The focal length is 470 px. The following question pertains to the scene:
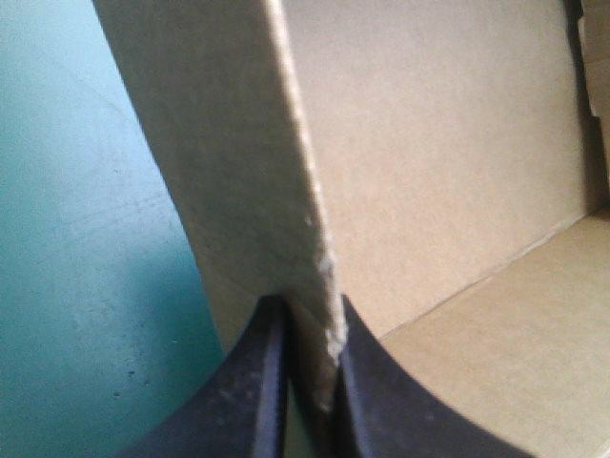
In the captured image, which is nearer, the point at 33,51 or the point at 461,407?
the point at 461,407

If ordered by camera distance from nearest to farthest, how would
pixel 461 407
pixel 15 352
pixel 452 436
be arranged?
pixel 452 436 < pixel 461 407 < pixel 15 352

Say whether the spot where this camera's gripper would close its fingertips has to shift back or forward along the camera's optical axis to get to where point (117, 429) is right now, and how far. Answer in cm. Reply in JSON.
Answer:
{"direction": "forward", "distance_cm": 15.4}

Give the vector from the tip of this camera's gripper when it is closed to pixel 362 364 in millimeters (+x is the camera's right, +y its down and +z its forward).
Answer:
(9, -4, -37)

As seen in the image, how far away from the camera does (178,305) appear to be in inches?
12.12

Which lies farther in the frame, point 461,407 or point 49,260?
point 49,260

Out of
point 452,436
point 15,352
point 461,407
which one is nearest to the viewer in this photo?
point 452,436

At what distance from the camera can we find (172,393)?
0.950 ft

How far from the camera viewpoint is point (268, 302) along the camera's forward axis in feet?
0.359

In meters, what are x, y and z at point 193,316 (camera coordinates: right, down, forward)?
(-0.071, 0.072, 0.309)

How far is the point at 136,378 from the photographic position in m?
0.286

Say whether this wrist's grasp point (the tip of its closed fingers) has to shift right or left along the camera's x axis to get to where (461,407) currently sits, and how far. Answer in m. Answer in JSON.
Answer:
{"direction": "right", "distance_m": 0.061}

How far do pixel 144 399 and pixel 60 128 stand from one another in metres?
0.186

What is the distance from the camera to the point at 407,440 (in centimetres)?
6.1

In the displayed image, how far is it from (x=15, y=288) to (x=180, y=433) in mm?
267

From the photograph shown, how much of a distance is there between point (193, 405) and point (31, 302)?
256 mm

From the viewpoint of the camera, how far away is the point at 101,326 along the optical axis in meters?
0.290

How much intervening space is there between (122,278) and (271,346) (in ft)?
0.787

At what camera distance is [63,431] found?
0.266m

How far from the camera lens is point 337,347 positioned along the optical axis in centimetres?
9.0

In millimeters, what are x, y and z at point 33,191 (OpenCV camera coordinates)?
(-170, -9, 303)

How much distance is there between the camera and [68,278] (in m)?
0.293

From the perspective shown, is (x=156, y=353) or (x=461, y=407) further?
(x=156, y=353)

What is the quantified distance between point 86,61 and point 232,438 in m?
0.345

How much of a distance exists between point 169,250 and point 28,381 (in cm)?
10.7

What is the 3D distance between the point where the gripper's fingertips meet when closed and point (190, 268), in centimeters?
21.4

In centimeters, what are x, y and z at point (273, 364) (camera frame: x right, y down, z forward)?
(-0.5, 2.8, 8.4)
